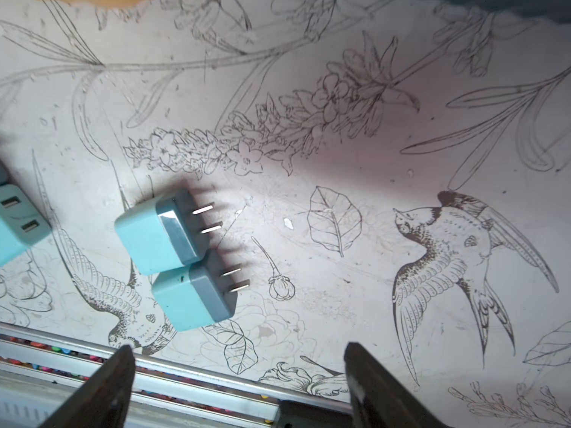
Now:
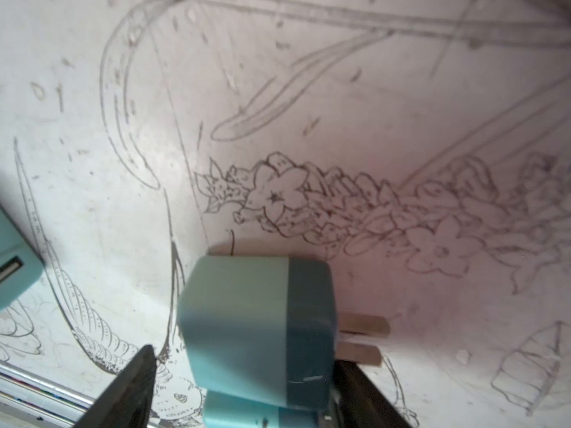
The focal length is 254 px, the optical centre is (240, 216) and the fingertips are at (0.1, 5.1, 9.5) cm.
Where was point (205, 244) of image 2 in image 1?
[138, 187]
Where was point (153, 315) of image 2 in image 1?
[120, 248]
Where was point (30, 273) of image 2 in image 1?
[43, 230]
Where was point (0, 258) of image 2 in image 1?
[27, 219]
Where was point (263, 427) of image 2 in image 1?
[181, 281]
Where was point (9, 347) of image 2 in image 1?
[29, 311]
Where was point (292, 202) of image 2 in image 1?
[172, 151]
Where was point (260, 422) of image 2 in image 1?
[180, 278]
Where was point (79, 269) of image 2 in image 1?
[72, 225]
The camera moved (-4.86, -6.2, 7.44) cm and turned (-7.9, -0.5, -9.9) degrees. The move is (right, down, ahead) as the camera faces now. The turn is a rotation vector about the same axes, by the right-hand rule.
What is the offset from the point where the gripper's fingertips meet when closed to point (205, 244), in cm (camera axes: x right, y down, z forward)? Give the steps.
Match in image 1: (138, 187)
Lens distortion: small
Corrected for the turn = (138, 187) rotated by (7.9, 0.5, 9.9) degrees = (147, 133)
Shift in y = 133 - 244 = -111 px
Pixels from centre = 133 - 216 = -83 px
Depth = (focal length * move down - pixels from centre * move ahead) / shift = (254 * (-6.2) - (-83) * 7.44) / (-111) = (-1574.8 - (-617.52)) / (-111) = -957.28 / (-111) = 8.6 cm
Right of the camera = (x - centre x) * depth / focal length = (205 - 240) * 8.6 / 254 = -1.2 cm
Down from the camera = (y - centre y) * depth / focal length = (244 - 216) * 8.6 / 254 = 0.9 cm
Offset = (right, down, depth) - fingertips = (-1.2, 0.9, 8.6) - (0.1, 5.1, 9.5) = (-1.3, -4.2, -0.9) cm
Would the fingertips close on that exact spot? no
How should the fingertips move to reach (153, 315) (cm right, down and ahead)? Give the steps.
Match in image 1: (120, 248)
Lens distortion: small
Corrected for the turn = (120, 248) rotated by (7.9, 0.5, 9.9) degrees = (122, 192)
Shift in y = 192 - 315 = -123 px
Pixels from centre = 192 - 216 = -24 px
Depth = (focal length * move down - pixels from centre * move ahead) / shift = (254 * (-6.2) - (-24) * 7.44) / (-123) = (-1574.8 - (-178.56)) / (-123) = -1396.24 / (-123) = 11.4 cm
Right of the camera ~ -3.9 cm
Down from the camera ~ 4.1 cm
Offset = (right, down, depth) - fingertips = (-3.9, 4.1, 11.4) - (0.1, 5.1, 9.5) = (-4.0, -1.0, 1.9) cm
Would the fingertips close on that exact spot? no
